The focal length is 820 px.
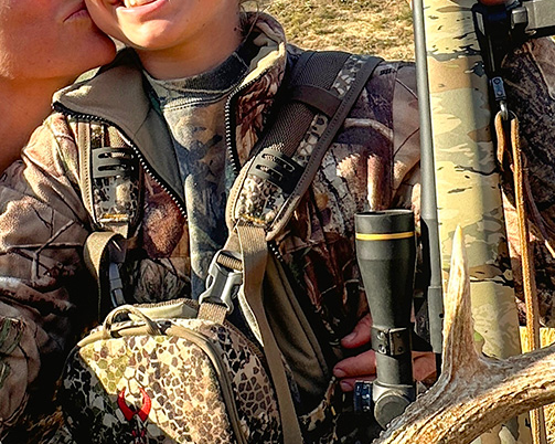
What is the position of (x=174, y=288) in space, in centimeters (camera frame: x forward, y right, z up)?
(328, -42, -27)

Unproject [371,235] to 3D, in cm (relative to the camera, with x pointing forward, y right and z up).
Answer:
(266, 30, -4)

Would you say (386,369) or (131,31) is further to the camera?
(131,31)

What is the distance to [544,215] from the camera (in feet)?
9.96

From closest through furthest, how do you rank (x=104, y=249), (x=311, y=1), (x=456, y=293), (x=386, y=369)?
(x=456, y=293) → (x=386, y=369) → (x=104, y=249) → (x=311, y=1)

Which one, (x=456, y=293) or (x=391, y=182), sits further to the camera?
(x=391, y=182)

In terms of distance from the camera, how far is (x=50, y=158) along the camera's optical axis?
339cm

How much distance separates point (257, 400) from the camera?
279cm

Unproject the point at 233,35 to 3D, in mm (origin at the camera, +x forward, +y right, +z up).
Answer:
(3543, -193, 798)

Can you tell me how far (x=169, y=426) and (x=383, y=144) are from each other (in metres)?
1.33

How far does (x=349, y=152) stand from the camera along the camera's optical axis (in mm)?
3162

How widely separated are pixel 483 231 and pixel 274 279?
798mm

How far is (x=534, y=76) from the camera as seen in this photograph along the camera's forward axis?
2.93m

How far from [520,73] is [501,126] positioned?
0.97 ft

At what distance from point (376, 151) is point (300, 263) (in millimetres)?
514

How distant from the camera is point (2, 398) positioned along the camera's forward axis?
2969 mm

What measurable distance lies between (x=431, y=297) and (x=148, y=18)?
5.10 feet

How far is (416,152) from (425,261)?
497 millimetres

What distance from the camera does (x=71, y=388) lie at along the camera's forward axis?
294 centimetres

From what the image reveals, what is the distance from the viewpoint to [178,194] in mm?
3248

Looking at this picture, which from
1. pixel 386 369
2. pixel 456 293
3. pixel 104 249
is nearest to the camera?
pixel 456 293

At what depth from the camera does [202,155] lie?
328 centimetres

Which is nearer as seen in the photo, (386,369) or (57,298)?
(386,369)
